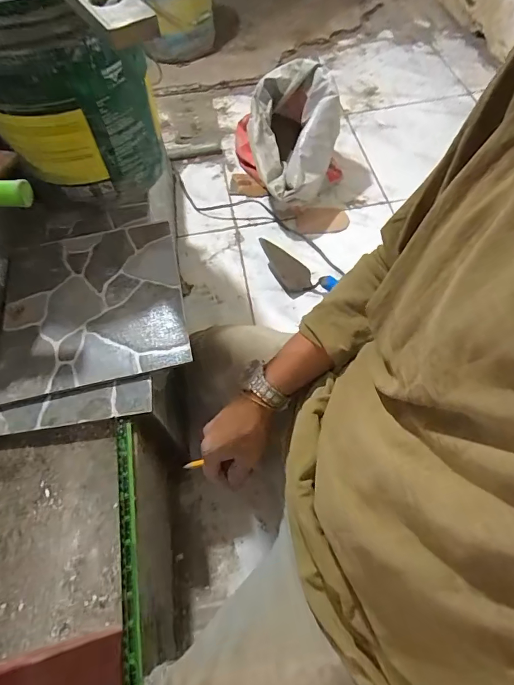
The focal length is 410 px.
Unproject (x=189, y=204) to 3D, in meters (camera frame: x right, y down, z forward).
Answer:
(-0.179, -0.373, 1.077)

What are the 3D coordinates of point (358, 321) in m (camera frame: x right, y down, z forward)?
(0.108, -0.024, 0.439)

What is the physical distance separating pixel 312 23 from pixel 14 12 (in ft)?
3.931

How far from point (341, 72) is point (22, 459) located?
133.7 centimetres

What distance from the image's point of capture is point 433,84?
3.967 feet

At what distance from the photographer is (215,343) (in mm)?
645

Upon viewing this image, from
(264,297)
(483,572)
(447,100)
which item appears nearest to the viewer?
(483,572)

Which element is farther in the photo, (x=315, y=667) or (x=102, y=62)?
(x=102, y=62)

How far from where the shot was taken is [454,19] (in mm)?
1306

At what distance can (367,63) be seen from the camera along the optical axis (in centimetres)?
125.0

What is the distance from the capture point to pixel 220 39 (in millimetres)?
1278

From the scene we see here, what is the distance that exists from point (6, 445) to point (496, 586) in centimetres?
56.7

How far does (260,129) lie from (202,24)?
1.834ft

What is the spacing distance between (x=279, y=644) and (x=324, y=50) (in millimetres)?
1527

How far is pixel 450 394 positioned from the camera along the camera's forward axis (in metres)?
0.228

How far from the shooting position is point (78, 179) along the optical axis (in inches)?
26.04

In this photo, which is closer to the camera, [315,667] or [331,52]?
[315,667]

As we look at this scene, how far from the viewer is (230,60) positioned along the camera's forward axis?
1.235 metres

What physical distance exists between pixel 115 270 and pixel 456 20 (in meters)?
1.468

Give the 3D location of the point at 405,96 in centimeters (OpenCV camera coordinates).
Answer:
(44.7, -74.3, 118.6)

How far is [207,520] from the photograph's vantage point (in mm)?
725

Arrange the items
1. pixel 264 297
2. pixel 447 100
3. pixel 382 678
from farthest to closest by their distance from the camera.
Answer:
pixel 447 100 > pixel 264 297 > pixel 382 678

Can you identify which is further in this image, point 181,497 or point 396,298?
point 181,497
